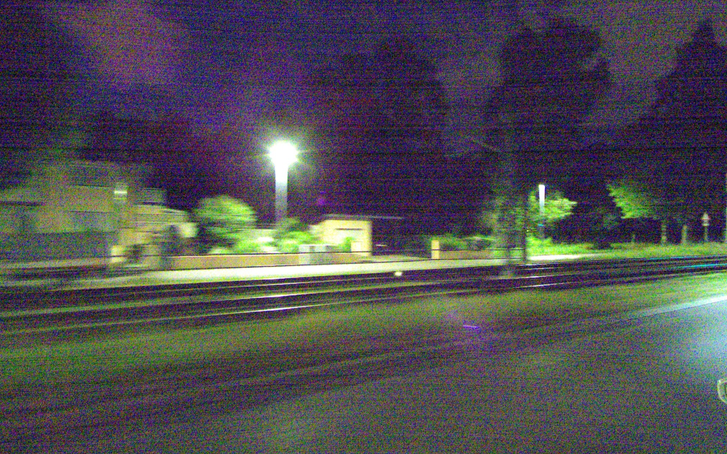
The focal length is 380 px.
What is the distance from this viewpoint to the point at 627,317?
6.91m

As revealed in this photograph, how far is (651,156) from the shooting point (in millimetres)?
27791

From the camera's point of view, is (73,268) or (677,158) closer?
(73,268)

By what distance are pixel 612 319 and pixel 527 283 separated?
3919 mm

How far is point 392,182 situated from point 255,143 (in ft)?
65.4

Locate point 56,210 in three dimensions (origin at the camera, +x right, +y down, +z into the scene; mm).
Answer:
(-18103, -944, 22635)

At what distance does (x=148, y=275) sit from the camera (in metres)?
12.5

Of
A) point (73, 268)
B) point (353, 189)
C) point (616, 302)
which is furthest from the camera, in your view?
point (353, 189)

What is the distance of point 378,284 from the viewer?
10004 millimetres

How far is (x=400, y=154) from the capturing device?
40.3 m

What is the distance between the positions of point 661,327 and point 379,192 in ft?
112

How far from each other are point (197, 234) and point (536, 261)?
59.8 feet

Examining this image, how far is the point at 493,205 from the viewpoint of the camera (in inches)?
1486

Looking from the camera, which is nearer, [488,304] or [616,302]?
[488,304]

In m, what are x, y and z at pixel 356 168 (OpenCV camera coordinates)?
(-0.75, -6.32, 43.03)

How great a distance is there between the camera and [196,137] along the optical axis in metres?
44.7

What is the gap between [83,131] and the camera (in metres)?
12.5

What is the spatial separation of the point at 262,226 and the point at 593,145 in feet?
114

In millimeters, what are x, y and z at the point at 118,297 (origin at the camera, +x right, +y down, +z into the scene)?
(-5502, 1525, 8619)

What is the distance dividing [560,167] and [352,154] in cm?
2081

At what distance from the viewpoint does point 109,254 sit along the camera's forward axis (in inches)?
472

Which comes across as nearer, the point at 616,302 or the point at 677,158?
the point at 616,302

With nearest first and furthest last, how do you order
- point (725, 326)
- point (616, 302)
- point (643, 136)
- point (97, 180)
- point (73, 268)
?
point (725, 326)
point (616, 302)
point (73, 268)
point (97, 180)
point (643, 136)
